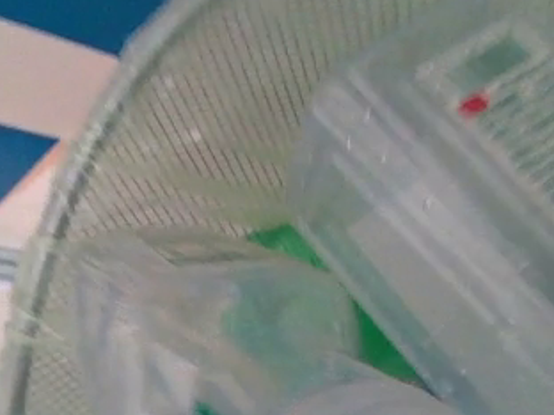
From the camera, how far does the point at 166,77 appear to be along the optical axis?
216 mm

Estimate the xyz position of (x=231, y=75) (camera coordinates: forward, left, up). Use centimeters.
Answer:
(21.6, 1.4, 4.0)

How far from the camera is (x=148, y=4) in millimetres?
469

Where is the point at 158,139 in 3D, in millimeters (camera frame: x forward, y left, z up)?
(238, 41, 23)

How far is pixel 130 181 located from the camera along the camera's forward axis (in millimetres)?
249

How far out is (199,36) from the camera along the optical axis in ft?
0.655

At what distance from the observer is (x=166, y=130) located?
0.775 feet

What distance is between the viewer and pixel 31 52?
492 millimetres

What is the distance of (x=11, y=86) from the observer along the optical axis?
1.719 ft

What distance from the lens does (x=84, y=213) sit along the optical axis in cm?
24.9

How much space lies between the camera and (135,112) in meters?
0.228
